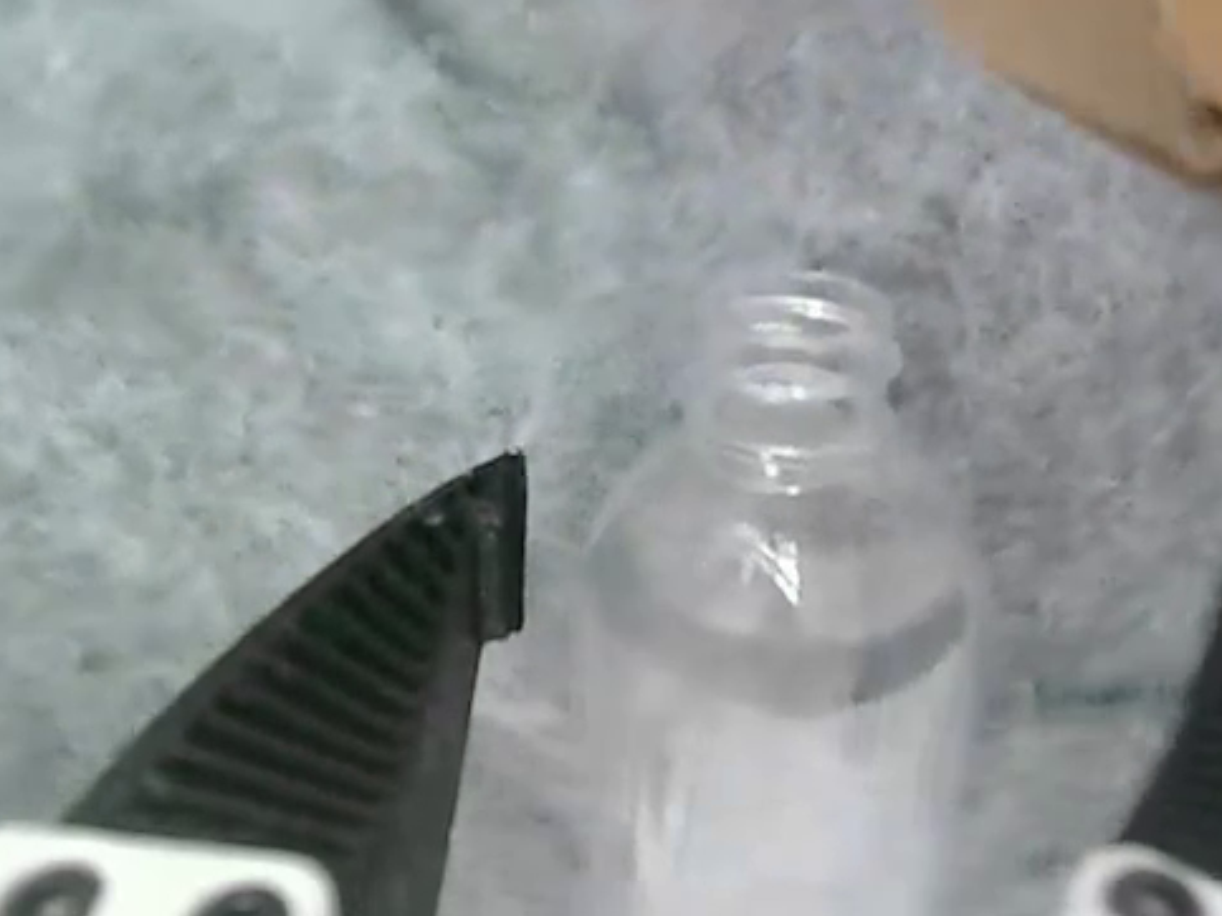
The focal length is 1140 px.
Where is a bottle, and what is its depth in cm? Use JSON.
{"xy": [780, 590], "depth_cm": 13.4}
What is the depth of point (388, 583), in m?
0.108
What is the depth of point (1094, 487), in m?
0.145
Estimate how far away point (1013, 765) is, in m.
0.159
